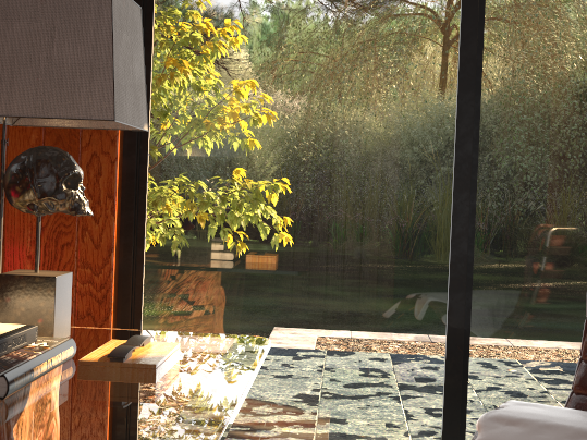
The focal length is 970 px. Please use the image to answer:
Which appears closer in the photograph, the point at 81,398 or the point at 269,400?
the point at 81,398

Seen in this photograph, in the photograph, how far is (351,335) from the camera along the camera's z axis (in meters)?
3.09

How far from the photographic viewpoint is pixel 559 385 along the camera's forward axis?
122 inches

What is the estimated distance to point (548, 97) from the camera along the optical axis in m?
3.08

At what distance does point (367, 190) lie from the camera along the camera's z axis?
308cm

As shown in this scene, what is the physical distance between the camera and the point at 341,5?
3.06m

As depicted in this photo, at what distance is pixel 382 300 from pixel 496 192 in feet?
1.65

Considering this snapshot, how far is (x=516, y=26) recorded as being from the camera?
3077mm

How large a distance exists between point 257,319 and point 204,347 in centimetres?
109

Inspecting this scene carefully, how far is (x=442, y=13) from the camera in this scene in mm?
3045

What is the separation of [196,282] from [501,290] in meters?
0.98

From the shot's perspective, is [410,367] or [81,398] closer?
[81,398]

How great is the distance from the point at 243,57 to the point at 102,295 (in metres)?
0.88

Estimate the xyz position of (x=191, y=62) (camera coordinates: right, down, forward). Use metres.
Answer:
(-0.33, -0.51, 3.09)

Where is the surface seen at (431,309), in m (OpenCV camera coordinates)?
(0.44, 0.29, 3.07)

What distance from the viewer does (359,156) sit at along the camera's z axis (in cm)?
307

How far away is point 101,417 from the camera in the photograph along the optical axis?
139 cm

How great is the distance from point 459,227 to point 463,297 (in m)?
0.23

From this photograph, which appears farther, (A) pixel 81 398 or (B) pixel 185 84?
(B) pixel 185 84

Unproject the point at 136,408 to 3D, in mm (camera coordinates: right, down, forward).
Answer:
(-236, 284, 1457)

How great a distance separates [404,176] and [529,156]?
41 centimetres
